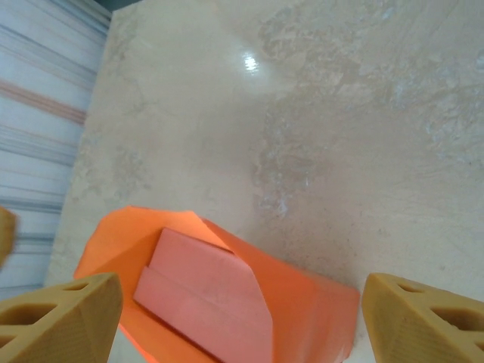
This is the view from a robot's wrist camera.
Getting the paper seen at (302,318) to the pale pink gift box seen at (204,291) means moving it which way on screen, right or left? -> Left.
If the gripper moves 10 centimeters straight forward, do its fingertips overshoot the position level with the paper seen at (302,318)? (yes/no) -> Yes.
